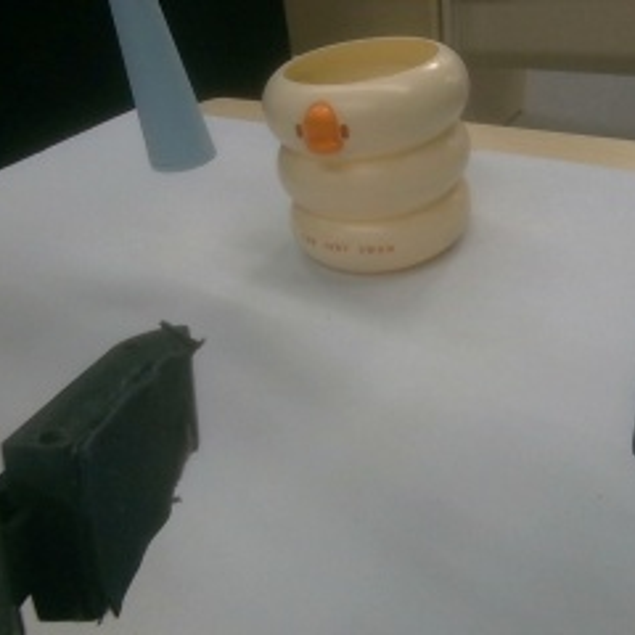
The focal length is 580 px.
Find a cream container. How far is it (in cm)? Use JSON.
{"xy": [363, 99], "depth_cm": 25.3}
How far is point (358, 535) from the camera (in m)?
0.193
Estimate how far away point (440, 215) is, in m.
0.298
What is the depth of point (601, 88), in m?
2.092
